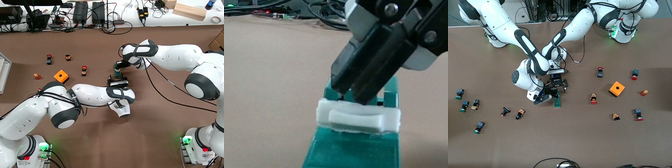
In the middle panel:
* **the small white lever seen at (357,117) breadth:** 1.3 cm
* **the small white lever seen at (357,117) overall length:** 4.2 cm
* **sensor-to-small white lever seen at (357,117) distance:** 16.5 cm
